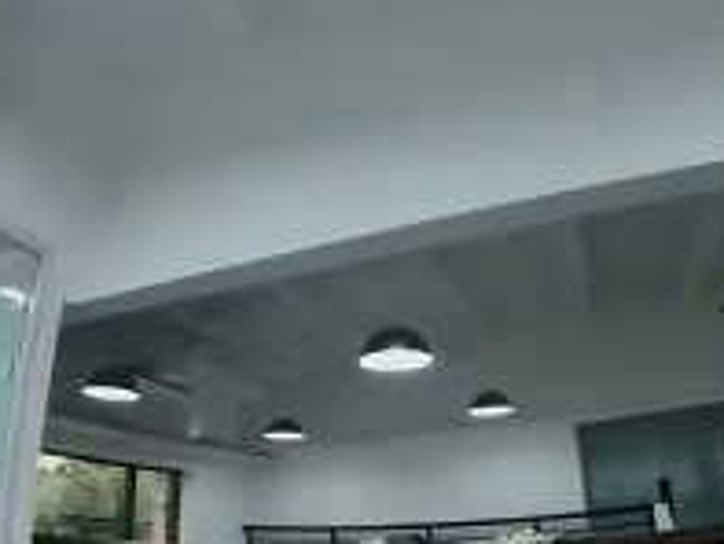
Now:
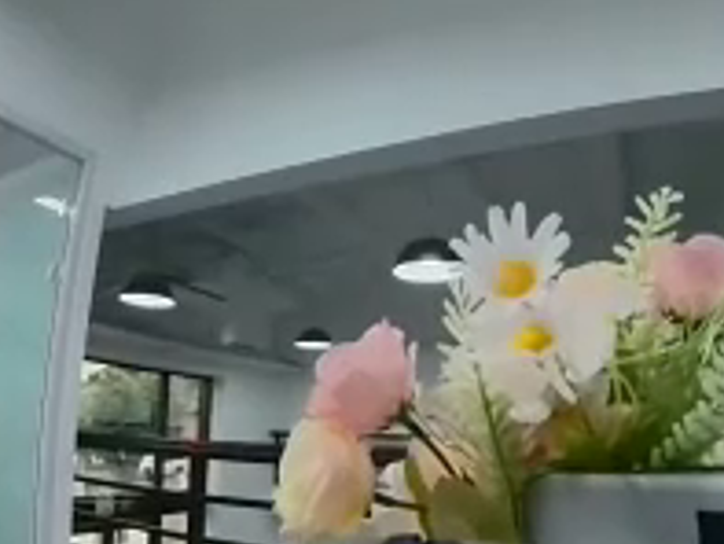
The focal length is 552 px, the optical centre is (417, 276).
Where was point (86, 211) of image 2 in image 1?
[43, 306]
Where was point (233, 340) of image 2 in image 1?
[200, 432]
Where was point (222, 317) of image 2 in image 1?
[188, 409]
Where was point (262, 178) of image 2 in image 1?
[220, 274]
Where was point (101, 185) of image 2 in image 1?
[59, 280]
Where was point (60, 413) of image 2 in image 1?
[16, 514]
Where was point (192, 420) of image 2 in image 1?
[161, 514]
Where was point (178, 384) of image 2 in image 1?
[145, 477]
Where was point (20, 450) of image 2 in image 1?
out of view
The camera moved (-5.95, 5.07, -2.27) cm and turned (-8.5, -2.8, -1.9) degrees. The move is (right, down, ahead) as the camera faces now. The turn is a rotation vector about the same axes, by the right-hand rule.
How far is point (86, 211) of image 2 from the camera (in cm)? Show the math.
Same point in image 1: (43, 306)
Lens distortion: too large to triangulate
Depth by eye ≈ 260.8 cm
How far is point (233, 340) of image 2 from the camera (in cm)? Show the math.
Same point in image 1: (200, 432)
Lens distortion: too large to triangulate
Depth by eye ≈ 629.9 cm
